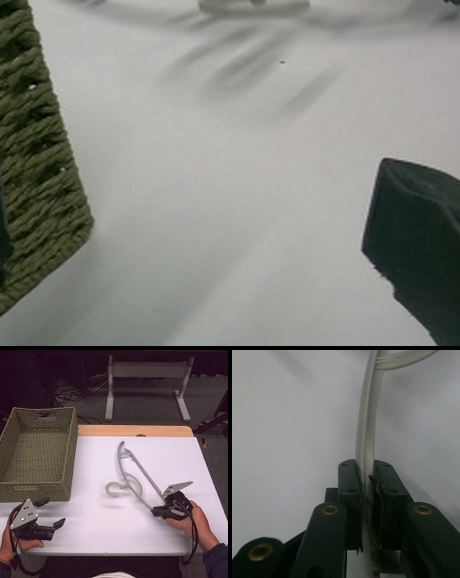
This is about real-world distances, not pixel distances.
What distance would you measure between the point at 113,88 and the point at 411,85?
0.18 metres

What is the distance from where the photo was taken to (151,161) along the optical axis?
21.8 centimetres

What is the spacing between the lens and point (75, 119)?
0.24 metres

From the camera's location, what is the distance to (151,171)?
21.2 cm

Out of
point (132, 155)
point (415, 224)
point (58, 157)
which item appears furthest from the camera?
point (132, 155)

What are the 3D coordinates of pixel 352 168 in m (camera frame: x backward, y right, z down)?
(-0.218, 0.057, -0.001)

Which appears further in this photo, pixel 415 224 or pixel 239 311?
pixel 239 311

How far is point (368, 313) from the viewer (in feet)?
0.52

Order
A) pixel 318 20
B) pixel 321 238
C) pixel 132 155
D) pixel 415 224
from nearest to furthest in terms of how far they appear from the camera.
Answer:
pixel 415 224 → pixel 321 238 → pixel 132 155 → pixel 318 20

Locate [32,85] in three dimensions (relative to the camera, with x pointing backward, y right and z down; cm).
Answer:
(-12.7, -6.2, -2.7)

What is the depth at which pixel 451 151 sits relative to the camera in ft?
0.76

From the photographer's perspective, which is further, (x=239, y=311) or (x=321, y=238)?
(x=321, y=238)

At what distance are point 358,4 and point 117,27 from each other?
19.3cm

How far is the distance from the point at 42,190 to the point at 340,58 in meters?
0.22

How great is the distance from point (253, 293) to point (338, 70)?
0.585 ft

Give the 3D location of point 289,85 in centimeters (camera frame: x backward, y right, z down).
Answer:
(-27.4, 3.4, -5.3)

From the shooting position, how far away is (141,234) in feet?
0.59

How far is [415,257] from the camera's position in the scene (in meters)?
0.09

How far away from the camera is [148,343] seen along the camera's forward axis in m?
0.14

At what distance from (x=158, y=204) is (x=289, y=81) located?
0.13 metres

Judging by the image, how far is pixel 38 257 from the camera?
15.3cm

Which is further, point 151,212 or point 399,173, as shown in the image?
point 151,212
